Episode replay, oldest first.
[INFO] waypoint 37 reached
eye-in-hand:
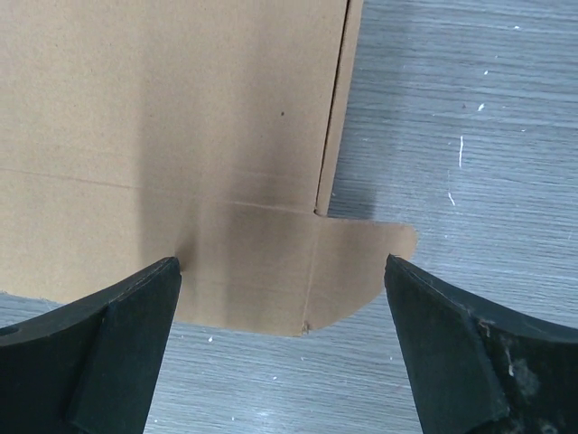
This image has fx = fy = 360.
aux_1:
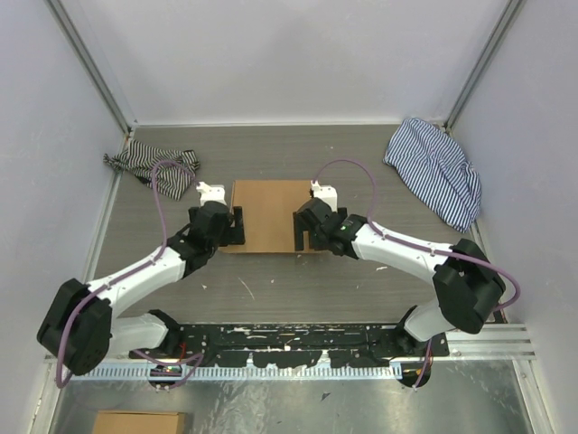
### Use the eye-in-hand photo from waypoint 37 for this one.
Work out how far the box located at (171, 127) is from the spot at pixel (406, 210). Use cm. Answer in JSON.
{"answer_cm": 13.5}

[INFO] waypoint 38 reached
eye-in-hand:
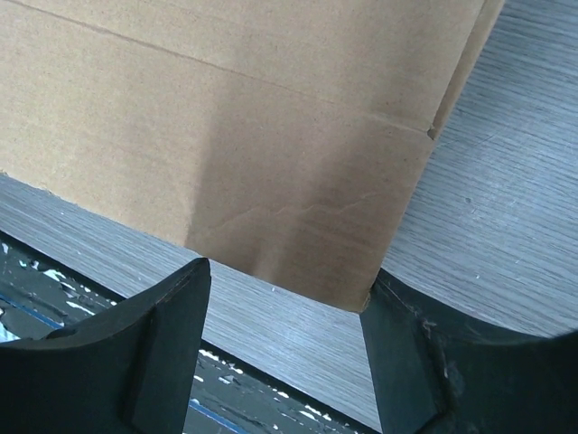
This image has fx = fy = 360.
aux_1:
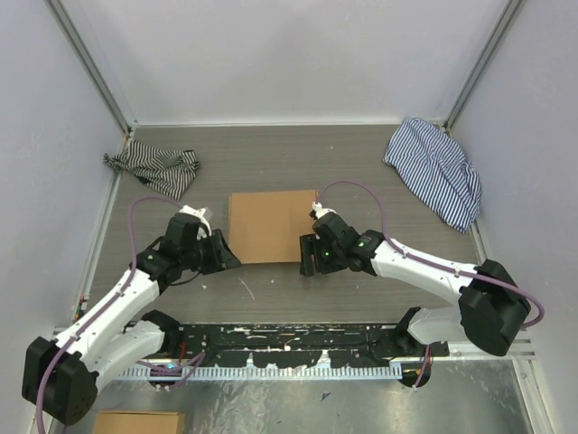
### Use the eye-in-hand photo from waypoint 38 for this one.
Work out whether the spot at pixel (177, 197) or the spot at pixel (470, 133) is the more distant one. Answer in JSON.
{"answer": "spot at pixel (470, 133)"}

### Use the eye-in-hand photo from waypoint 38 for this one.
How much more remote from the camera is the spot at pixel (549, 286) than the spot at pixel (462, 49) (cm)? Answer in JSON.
{"answer_cm": 8.2}

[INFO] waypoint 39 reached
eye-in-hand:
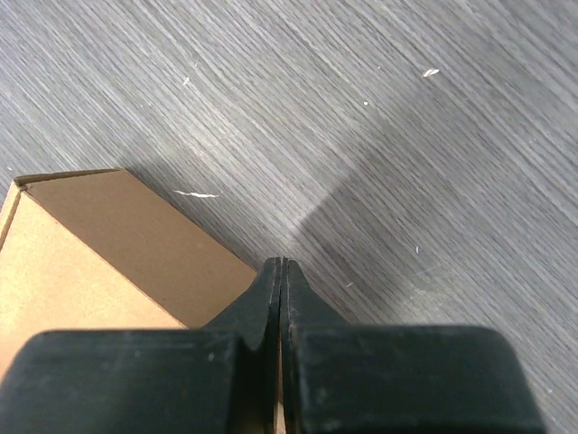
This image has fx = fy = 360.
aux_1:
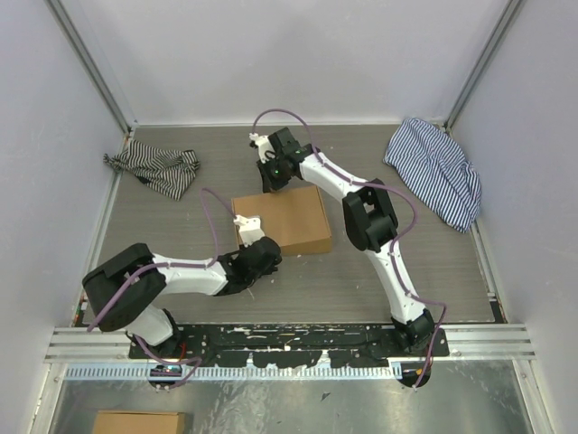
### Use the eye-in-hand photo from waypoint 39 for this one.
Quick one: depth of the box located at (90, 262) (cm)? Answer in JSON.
{"answer_cm": 13.4}

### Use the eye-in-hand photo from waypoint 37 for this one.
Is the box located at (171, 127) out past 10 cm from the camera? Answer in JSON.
{"answer": true}

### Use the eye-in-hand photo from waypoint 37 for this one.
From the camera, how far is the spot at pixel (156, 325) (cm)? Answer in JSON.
{"answer_cm": 12.4}

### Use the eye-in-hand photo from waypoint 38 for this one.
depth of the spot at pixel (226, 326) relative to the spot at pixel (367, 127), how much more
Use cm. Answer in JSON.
{"answer_cm": 15.2}

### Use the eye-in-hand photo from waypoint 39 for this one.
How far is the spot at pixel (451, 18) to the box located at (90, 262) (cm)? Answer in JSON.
{"answer_cm": 16.9}

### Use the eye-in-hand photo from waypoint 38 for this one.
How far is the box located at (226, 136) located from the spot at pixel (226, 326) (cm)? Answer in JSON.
{"answer_cm": 17.6}

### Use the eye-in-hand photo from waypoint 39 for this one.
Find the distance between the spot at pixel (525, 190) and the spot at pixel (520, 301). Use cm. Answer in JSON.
{"answer_cm": 4.9}

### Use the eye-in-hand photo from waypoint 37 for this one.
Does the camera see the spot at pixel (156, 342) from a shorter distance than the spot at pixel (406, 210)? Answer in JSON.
{"answer": true}

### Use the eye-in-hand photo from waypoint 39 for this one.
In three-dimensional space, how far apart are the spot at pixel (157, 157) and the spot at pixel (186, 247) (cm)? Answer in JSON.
{"answer_cm": 5.4}

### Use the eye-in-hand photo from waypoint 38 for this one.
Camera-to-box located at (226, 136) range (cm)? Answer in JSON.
{"answer_cm": 10.7}

